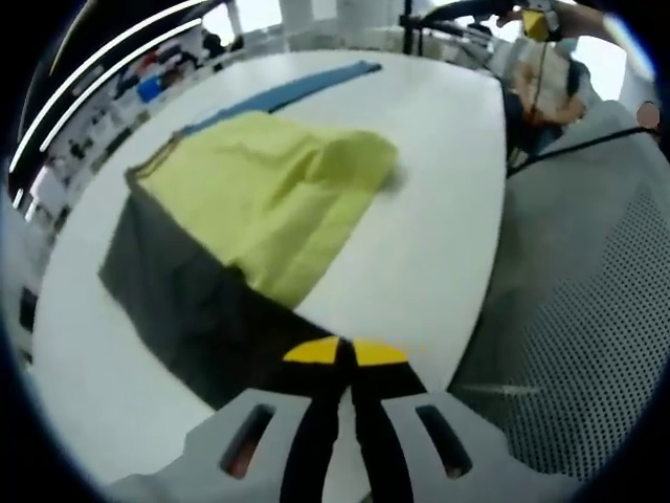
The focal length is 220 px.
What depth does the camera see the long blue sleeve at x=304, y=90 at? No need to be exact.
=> 0.32 metres.
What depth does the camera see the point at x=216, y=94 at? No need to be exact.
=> 0.44 metres.
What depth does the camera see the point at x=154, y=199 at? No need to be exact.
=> 0.21 metres.
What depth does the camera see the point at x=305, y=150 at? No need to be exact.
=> 0.17 metres.
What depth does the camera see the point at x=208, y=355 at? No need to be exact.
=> 0.11 metres.
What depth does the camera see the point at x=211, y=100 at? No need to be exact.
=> 0.42 metres.
